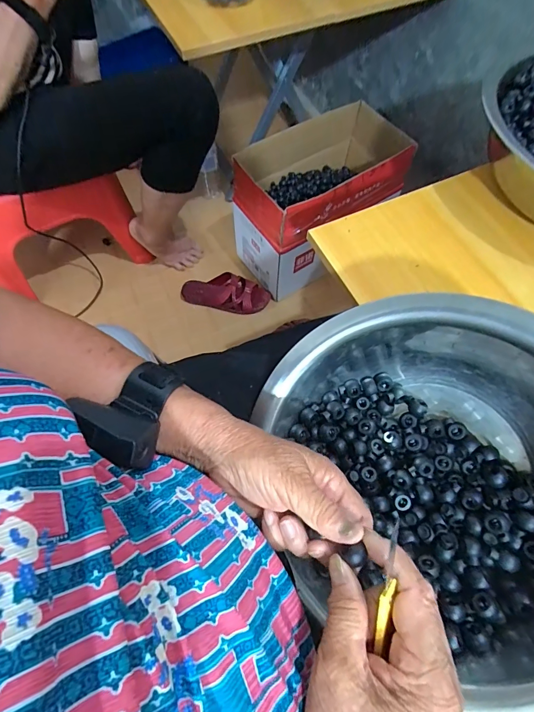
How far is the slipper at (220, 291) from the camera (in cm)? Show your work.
Edges: (183, 283), (269, 303)
Actual span across the line of sight ≈ 23.9 cm
Apparent span = √((269 - 183)² + (303 - 283)²) = 88 px
Focal length ≈ 360 px
Distance = focal length × actual span / apparent span = 360 × 23.9 / 88 = 97.8 cm
